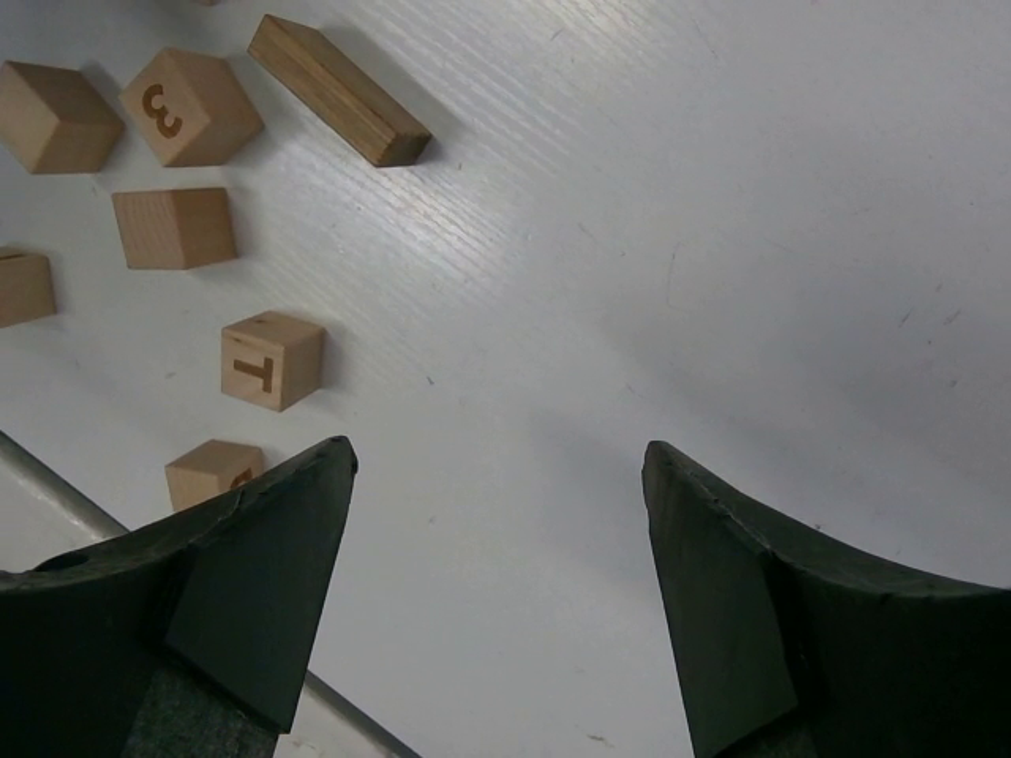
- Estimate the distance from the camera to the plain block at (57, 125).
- about 23.5 cm
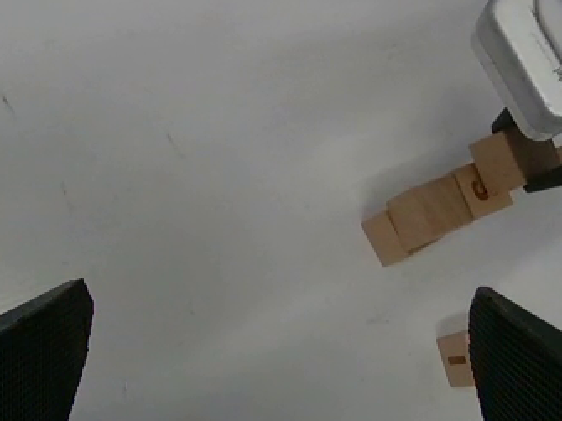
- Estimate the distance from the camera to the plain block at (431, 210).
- about 34.6 cm
